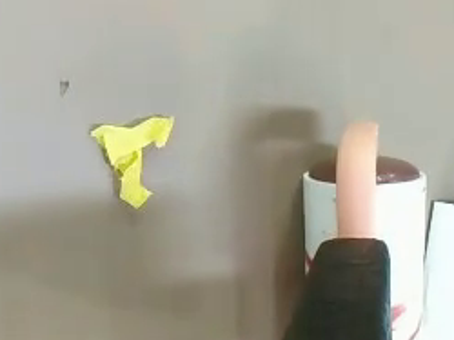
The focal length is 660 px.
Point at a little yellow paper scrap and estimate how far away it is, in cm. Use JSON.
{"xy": [131, 155], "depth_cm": 19.3}
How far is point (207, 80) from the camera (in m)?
0.21
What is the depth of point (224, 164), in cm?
22.2
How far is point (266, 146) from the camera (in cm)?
23.6
